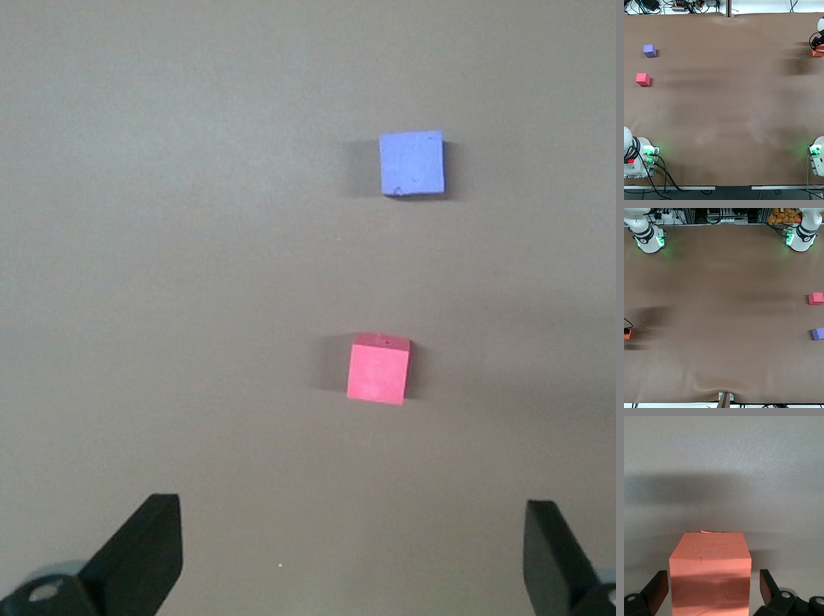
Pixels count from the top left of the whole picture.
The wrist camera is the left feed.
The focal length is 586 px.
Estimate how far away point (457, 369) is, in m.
0.668
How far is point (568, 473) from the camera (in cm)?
68.3
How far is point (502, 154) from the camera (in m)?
0.628
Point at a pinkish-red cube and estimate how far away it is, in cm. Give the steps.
Position in the image: (378, 368)
Opposite edges: (348, 365), (408, 372)
Span in pixels = sqrt((408 - 348)**2 + (372 - 365)**2) = 60 px
True span ~ 6.3 cm
Distance from the camera = focal length * true span / span in pixels = 586 * 6.3 / 60 = 61.5 cm
